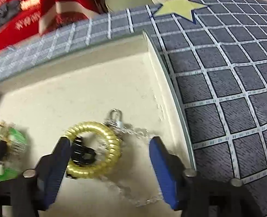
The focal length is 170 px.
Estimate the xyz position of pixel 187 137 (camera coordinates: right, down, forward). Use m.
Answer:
(0.040, 0.021, 0.117)

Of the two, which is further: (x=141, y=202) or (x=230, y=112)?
(x=230, y=112)

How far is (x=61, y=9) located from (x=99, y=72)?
666 millimetres

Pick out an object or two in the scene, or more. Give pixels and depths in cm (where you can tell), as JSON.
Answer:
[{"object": "grid cloth", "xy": [250, 89], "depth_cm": 15.7}, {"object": "clear bead chain", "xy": [137, 202]}, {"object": "yellow coil", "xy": [95, 149], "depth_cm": 14.3}]

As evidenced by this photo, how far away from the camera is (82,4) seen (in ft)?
2.171

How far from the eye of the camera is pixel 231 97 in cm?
15.9

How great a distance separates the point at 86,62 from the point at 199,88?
0.149 meters

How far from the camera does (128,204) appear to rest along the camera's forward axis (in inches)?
4.89

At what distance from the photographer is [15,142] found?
0.506 ft

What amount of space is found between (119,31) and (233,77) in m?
0.194

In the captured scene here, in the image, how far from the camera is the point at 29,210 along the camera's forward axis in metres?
0.048

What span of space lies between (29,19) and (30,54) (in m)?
0.709

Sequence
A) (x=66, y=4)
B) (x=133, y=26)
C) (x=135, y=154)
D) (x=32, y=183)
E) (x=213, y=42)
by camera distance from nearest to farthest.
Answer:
(x=32, y=183) → (x=135, y=154) → (x=213, y=42) → (x=133, y=26) → (x=66, y=4)

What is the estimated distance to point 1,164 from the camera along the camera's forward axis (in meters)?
0.136

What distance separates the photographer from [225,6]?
25.4 cm

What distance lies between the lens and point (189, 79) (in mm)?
182

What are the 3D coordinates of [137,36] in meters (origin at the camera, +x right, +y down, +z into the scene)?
(0.006, -0.088, 0.196)

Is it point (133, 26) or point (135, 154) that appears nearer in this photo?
point (135, 154)
